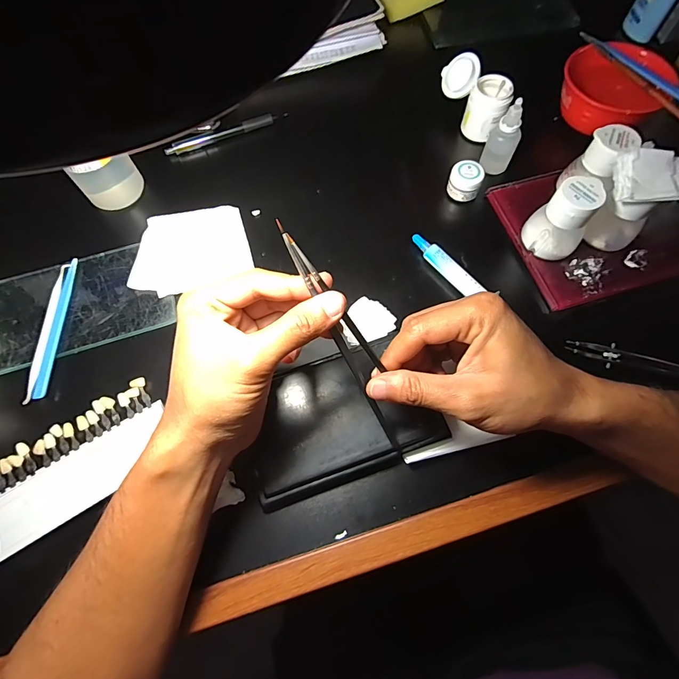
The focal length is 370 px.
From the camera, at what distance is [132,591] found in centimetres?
20.6

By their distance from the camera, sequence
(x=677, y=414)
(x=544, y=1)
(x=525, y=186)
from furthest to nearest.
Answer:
(x=544, y=1)
(x=525, y=186)
(x=677, y=414)

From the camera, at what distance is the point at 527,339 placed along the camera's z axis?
0.737ft

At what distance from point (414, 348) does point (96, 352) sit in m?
0.285

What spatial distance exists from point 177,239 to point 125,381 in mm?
148

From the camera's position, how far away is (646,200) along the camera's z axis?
29.8cm

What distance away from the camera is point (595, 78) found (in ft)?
1.394

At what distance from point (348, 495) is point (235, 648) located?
927 mm

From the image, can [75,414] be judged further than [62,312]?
No

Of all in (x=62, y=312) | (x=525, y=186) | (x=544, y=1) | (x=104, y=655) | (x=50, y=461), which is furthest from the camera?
(x=544, y=1)

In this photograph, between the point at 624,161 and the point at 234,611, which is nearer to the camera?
the point at 234,611

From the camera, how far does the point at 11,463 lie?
0.301m

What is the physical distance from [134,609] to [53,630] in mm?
40

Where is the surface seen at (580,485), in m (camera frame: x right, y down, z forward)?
(0.183, 0.112, 0.286)

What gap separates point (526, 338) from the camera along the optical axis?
0.739 feet

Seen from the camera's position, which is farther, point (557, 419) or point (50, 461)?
point (50, 461)

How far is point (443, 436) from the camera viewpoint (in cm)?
29.7

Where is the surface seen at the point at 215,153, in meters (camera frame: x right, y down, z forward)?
(-0.146, -0.219, 0.442)

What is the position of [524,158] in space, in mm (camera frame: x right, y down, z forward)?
(209, -205, 423)

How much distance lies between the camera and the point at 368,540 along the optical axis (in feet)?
0.908

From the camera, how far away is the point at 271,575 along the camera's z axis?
10.62 inches

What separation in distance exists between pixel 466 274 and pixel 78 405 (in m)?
0.358

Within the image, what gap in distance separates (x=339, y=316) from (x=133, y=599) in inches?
7.63
